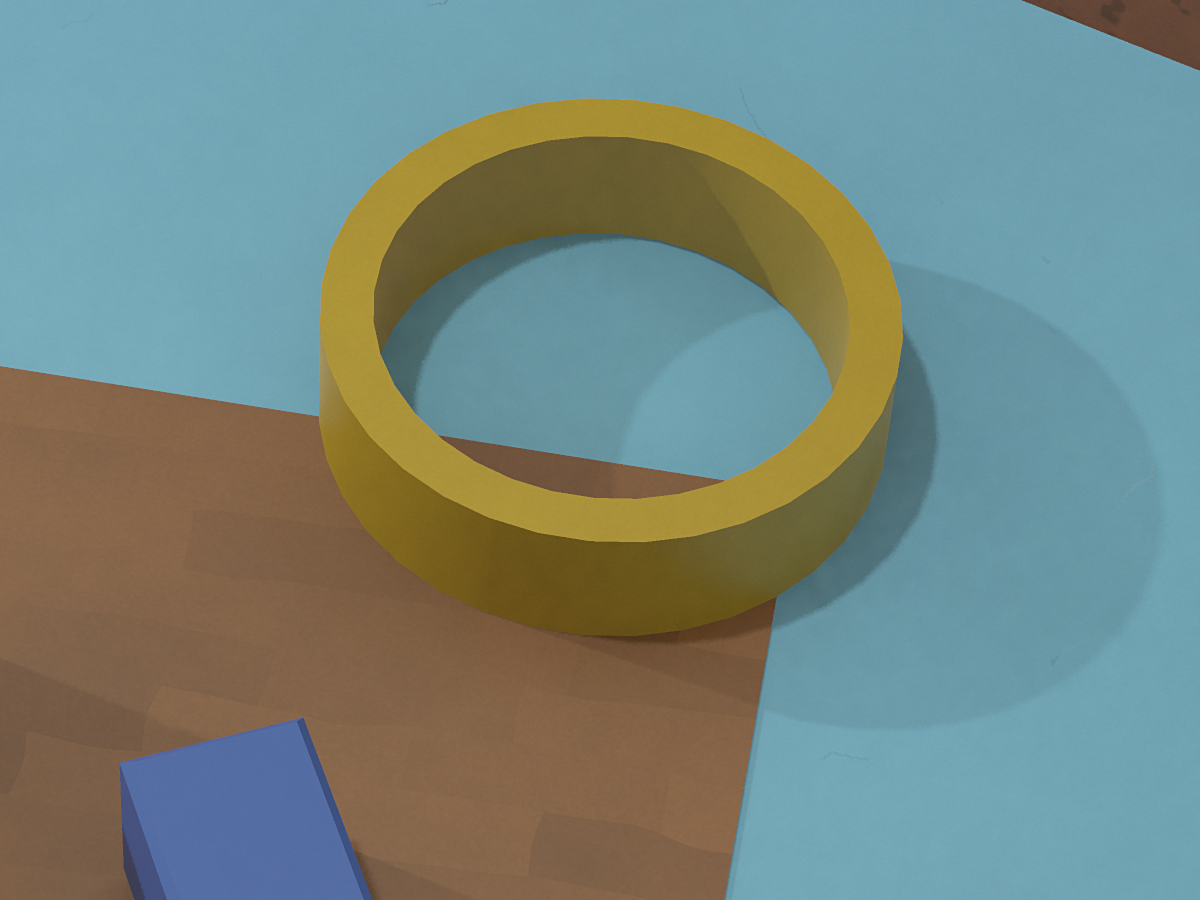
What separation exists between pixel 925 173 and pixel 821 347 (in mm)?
46

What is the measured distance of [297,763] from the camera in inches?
28.18

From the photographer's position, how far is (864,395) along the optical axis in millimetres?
774

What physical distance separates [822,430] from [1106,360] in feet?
0.221

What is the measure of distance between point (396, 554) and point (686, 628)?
0.047 metres

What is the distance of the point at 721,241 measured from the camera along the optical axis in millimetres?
818

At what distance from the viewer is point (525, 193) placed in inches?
32.00

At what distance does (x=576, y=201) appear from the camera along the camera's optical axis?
818mm

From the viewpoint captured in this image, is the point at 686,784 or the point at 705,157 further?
the point at 705,157

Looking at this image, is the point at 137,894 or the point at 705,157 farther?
the point at 705,157

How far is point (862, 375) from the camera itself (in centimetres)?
77.6

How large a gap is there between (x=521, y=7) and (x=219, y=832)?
0.204m

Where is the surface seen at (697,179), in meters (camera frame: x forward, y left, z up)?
(0.810, -0.016, 0.045)

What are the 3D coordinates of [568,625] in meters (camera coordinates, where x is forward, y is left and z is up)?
(0.770, 0.005, -0.027)

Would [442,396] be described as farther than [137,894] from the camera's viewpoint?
Yes

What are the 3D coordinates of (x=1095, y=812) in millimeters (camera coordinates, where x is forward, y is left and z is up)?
(756, -76, -56)

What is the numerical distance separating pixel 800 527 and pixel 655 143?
0.076m

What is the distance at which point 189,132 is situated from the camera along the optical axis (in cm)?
83.5

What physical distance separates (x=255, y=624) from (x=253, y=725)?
0.019m

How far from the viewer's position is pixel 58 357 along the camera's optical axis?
0.802m

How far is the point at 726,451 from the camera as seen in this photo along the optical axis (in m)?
0.797
